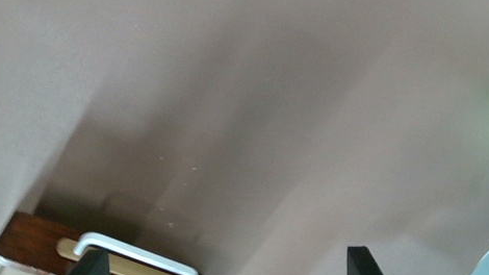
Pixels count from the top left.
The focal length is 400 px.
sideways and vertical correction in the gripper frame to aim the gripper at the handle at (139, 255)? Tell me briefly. The gripper should go 5 inches left and 7 inches down.
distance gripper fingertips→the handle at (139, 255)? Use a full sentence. The Euclidean distance from the gripper fingertips to the handle at (139, 255) is 16 inches.
